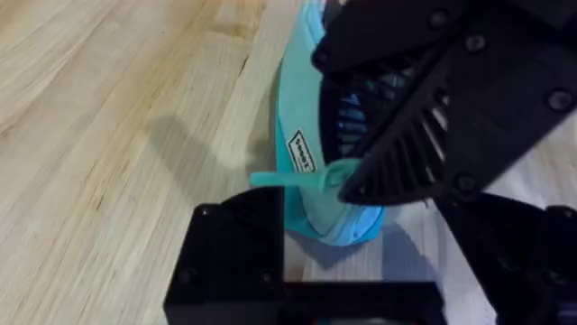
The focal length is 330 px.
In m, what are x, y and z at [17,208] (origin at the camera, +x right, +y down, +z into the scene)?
(-0.172, 0.028, 0.211)

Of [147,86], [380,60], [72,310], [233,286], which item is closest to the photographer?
[233,286]

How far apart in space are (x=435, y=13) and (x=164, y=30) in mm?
262

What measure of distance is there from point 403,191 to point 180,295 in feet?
0.383

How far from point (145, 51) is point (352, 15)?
0.700 feet

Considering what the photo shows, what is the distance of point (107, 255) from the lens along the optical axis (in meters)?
0.208

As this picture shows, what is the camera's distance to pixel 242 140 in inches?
10.71

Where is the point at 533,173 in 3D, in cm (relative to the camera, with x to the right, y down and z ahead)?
(24.3, 0.8, 32.2)

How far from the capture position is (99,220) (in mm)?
217

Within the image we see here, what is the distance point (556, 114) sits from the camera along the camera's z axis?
120 millimetres

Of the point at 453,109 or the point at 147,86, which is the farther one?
the point at 147,86

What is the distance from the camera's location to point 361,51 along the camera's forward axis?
0.534ft

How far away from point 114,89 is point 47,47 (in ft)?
0.238

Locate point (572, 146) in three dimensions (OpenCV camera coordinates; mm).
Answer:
(309, -21, 355)

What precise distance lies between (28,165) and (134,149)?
0.068m

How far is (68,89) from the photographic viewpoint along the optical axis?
0.263 m

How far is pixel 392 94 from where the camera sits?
167 millimetres

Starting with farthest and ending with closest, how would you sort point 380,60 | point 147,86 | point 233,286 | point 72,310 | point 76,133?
point 147,86, point 76,133, point 72,310, point 380,60, point 233,286

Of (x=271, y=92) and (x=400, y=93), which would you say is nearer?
(x=400, y=93)

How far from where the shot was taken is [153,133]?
259mm

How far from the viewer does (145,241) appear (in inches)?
8.54

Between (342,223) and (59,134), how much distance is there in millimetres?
213

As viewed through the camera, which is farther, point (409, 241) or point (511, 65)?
point (409, 241)
